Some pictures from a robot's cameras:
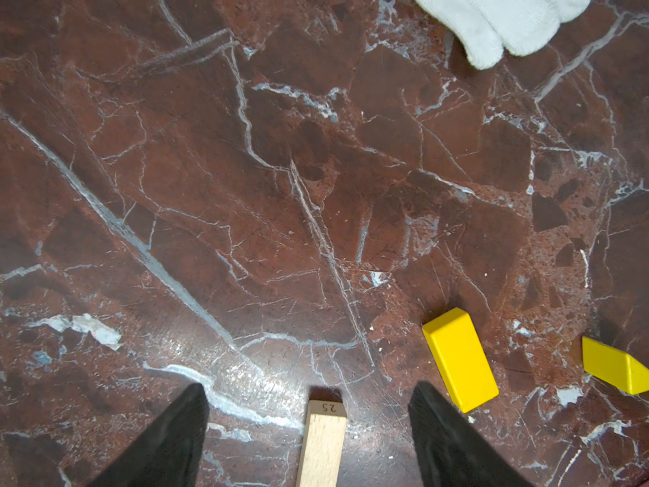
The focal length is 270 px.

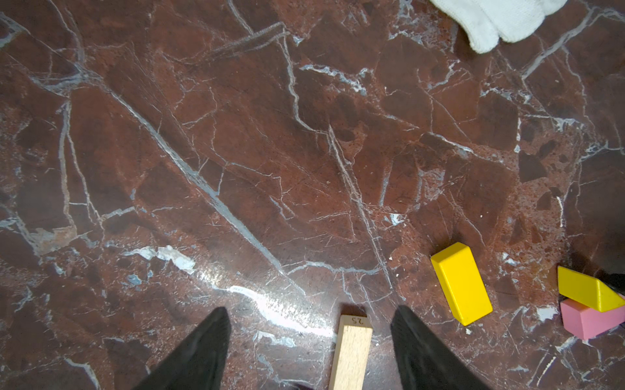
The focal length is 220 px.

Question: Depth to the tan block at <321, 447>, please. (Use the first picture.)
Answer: Roughly 0.178 m.

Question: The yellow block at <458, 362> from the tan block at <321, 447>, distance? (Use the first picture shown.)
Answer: approx 0.104 m

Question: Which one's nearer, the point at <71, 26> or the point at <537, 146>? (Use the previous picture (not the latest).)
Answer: The point at <71, 26> is closer.

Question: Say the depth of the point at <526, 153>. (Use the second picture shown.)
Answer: About 0.191 m from the camera.

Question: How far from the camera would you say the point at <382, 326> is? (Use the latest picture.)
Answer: Somewhere near 0.196 m.

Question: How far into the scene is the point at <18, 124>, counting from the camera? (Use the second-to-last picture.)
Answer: 0.150 m, roughly.

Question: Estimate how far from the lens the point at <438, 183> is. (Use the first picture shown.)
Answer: The camera is 0.188 m from the point at <438, 183>.

